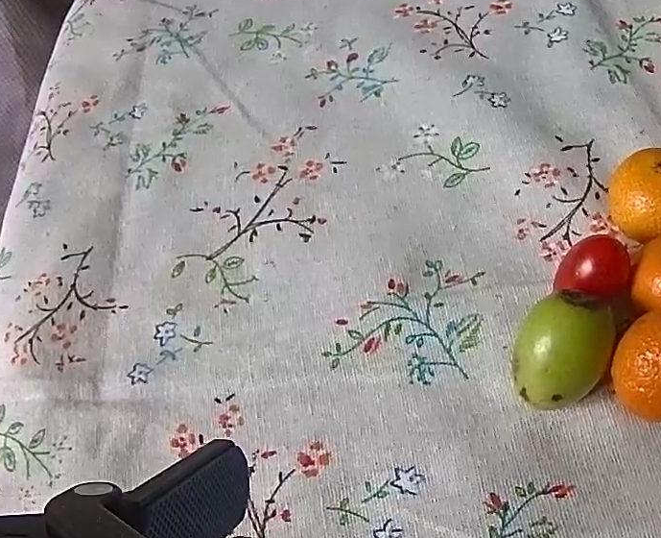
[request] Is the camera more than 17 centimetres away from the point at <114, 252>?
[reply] Yes
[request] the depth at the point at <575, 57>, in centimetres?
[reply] 28 centimetres
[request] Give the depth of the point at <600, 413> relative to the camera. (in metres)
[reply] 0.20 metres
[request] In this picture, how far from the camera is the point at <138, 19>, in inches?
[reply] 14 inches
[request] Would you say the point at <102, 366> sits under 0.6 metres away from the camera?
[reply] Yes
